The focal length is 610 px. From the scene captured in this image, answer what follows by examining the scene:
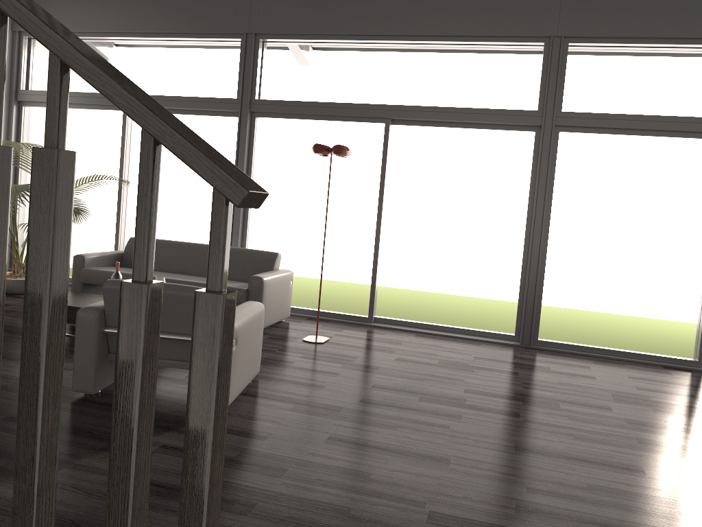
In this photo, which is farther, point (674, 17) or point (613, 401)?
point (674, 17)

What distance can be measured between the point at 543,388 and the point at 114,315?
3.13m

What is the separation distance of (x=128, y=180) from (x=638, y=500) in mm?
6432

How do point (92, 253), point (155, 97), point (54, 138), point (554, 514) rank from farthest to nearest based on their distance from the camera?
point (155, 97), point (92, 253), point (554, 514), point (54, 138)

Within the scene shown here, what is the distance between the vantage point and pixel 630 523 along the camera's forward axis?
262 centimetres

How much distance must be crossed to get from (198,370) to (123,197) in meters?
7.06

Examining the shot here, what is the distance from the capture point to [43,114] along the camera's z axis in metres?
8.20

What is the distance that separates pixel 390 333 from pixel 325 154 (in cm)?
194

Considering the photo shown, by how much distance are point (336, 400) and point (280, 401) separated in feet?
1.21

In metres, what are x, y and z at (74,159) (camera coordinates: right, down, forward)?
(-0.41, -0.12, 0.90)

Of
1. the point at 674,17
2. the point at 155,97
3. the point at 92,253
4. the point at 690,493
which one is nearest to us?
the point at 690,493

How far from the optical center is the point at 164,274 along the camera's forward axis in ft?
19.9

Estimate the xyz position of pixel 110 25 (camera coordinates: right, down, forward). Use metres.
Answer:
(-2.84, -2.53, 7.19)

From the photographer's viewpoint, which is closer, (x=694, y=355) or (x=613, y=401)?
(x=613, y=401)

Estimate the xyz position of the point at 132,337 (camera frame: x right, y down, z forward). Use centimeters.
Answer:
(-30, 13, 84)

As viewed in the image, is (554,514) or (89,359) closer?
(554,514)

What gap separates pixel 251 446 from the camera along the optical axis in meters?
3.09

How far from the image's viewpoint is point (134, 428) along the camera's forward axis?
2.76 ft

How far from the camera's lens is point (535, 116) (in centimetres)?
602

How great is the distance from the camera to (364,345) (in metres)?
5.56

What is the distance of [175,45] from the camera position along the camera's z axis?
913cm

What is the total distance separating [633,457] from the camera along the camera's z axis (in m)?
3.39

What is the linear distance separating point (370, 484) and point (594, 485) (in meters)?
1.12
